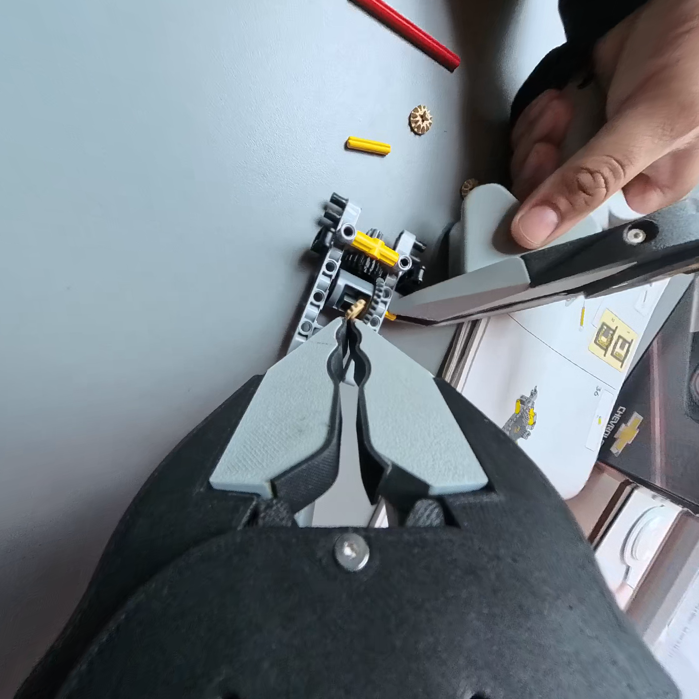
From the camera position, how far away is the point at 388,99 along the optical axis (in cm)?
15.0

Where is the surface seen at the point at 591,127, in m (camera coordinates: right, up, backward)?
(0.112, 0.102, -0.135)

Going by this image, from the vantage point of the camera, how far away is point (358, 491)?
19.8cm

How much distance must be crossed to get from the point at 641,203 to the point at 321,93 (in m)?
0.159

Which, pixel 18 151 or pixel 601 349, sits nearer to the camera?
pixel 18 151

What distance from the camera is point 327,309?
16.1 centimetres

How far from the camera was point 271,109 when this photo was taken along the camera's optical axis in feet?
0.434

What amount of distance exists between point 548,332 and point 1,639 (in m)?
0.361

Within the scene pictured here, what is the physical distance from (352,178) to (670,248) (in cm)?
13.4

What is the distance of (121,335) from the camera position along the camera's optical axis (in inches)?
5.12

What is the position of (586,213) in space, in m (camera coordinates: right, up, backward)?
(0.100, 0.057, -0.124)

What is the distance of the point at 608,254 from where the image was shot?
0.365ft

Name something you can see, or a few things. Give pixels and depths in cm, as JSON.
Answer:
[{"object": "small tan gear", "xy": [355, 309], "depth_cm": 14.9}, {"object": "instruction booklet", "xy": [529, 378], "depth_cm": 22.7}, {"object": "grey lego assembly", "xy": [329, 272], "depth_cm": 14.4}, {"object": "short yellow axle", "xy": [368, 146], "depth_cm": 14.7}, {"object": "dark box", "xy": [662, 416], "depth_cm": 25.8}, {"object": "red axle", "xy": [408, 34], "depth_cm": 14.4}]

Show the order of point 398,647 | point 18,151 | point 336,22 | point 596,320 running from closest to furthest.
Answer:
point 398,647
point 18,151
point 336,22
point 596,320

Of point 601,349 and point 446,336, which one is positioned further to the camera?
point 601,349

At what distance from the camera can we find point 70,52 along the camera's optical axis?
106mm

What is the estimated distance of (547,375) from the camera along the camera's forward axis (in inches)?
9.27

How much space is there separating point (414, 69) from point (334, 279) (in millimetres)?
117
